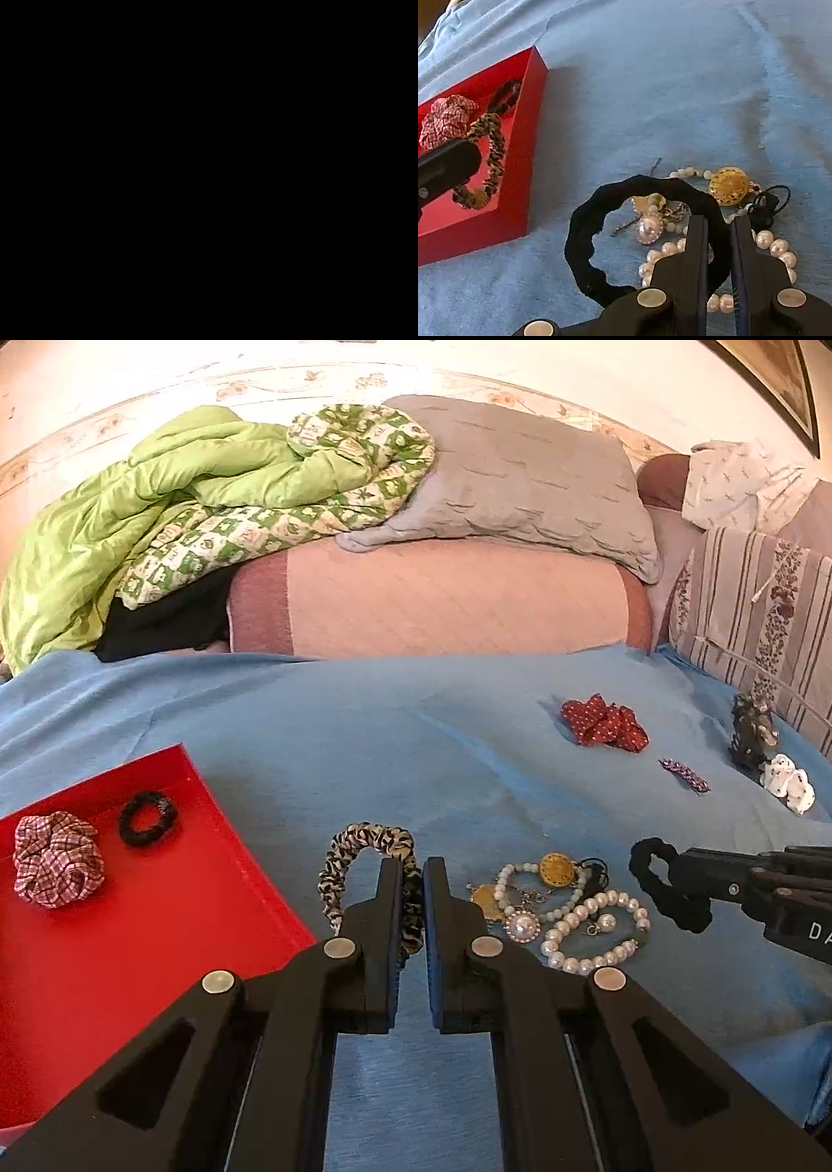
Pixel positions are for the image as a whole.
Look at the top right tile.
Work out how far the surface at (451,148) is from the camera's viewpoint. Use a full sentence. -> In camera coordinates, the surface at (451,148) has a depth of 17.4 cm.
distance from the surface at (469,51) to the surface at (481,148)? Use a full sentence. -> As the crow flies, the surface at (469,51) to the surface at (481,148) is 30.9 cm.
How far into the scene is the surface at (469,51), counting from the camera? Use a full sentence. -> The surface at (469,51) has a depth from the camera of 58.0 cm.
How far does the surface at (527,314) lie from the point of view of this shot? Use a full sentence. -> From the lens, the surface at (527,314) is about 22.0 cm away.
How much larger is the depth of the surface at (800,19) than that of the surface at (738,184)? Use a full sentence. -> The surface at (800,19) is farther from the camera than the surface at (738,184) by 8.8 cm.
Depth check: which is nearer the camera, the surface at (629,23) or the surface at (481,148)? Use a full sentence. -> Of the surface at (629,23) and the surface at (481,148), nearest the camera position is the surface at (481,148).
